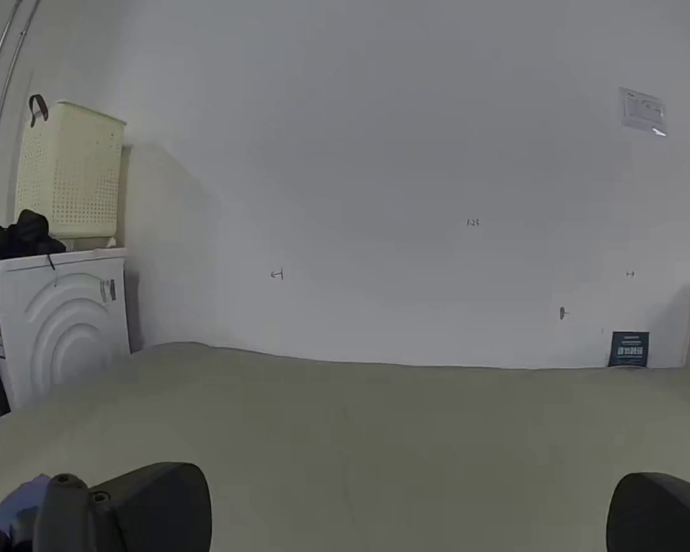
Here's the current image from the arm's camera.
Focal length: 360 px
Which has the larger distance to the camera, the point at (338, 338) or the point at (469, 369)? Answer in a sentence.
Comparing how far the point at (338, 338) and the point at (469, 369) are from the camera, the farther is the point at (338, 338).
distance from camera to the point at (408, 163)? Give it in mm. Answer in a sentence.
Seen from the camera, the point at (408, 163) lies at a depth of 1112 mm.
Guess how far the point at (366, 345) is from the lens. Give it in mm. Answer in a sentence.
The z-distance from the camera to the point at (366, 345) is 1180 mm.
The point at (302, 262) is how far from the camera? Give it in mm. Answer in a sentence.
In camera coordinates, the point at (302, 262) has a depth of 1200 mm.
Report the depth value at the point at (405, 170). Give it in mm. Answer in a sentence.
The point at (405, 170) lies at roughly 1116 mm from the camera.
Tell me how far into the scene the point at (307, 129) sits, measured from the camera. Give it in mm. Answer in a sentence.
The estimated depth of the point at (307, 129) from the camera is 1162 mm.
